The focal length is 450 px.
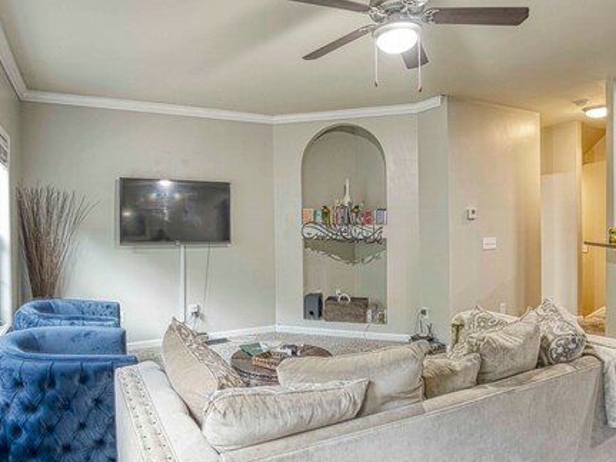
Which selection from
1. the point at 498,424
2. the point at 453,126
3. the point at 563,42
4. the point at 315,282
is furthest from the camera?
the point at 315,282

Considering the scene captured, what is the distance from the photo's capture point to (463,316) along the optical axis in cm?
280

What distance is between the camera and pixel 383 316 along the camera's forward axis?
5234 mm

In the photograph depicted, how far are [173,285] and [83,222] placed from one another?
1.11 meters

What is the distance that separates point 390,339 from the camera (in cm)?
514

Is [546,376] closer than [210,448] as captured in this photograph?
No

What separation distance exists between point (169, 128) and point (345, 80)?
1.95 m

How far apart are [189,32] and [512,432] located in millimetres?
2850

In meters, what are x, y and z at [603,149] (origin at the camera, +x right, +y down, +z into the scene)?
(4.06, -1.13, 6.42)

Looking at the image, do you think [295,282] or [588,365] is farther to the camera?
[295,282]

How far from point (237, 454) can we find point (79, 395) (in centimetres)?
131

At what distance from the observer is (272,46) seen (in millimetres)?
3190

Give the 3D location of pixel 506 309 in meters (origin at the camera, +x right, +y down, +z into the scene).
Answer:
(2.20, 0.87, 5.17)

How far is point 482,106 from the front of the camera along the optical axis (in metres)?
4.88

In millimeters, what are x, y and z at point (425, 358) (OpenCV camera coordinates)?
(472, 516, 1873)

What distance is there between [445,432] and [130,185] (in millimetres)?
3806

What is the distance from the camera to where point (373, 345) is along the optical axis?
4.95 metres

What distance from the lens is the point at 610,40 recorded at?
3.28 meters

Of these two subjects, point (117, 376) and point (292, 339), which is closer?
point (117, 376)

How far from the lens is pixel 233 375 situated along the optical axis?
1712 millimetres

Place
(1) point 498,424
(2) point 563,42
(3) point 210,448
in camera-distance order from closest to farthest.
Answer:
(3) point 210,448, (1) point 498,424, (2) point 563,42

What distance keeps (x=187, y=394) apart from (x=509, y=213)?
4.48m

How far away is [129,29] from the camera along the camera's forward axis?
2846 millimetres
